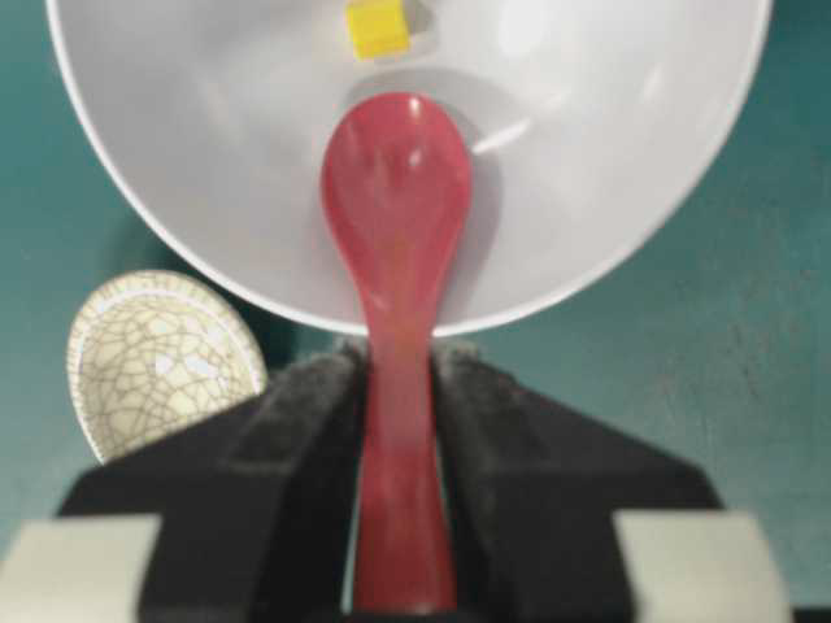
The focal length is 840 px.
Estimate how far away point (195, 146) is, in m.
0.207
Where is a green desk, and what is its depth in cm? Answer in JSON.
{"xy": [727, 352], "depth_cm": 24.8}
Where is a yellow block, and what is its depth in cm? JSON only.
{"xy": [378, 26], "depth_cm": 21.8}
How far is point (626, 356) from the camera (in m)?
0.253
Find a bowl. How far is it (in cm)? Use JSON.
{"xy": [625, 195], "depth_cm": 19.2}
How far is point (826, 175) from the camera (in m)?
0.229
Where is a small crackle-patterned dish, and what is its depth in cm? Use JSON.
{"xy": [156, 358], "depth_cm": 26.2}
